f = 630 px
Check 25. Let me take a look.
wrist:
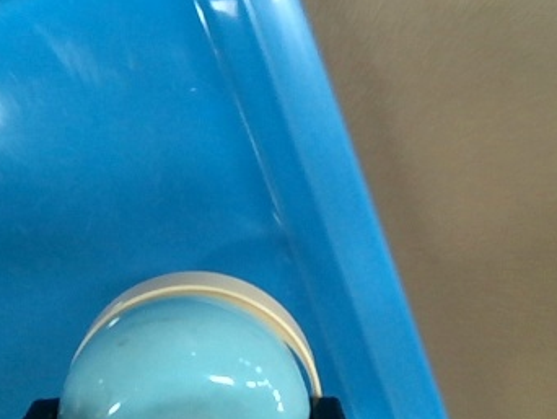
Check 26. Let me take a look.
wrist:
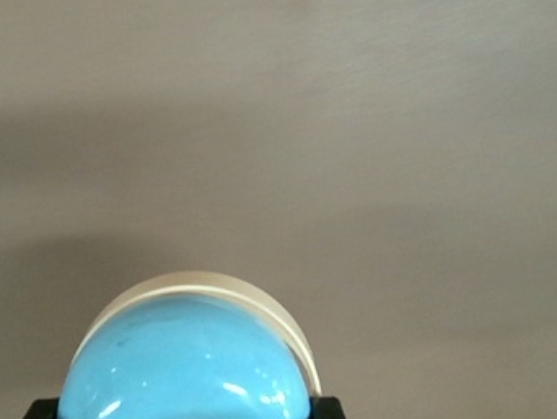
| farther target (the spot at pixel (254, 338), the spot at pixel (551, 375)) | The spot at pixel (551, 375). |
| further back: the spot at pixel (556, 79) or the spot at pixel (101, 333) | The spot at pixel (556, 79). |
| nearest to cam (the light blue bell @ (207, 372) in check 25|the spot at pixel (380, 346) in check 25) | The light blue bell @ (207, 372) in check 25. |
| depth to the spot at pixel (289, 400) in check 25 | 134 millimetres. |
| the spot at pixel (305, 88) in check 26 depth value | 259 millimetres. |
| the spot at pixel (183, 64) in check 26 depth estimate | 251 millimetres. |
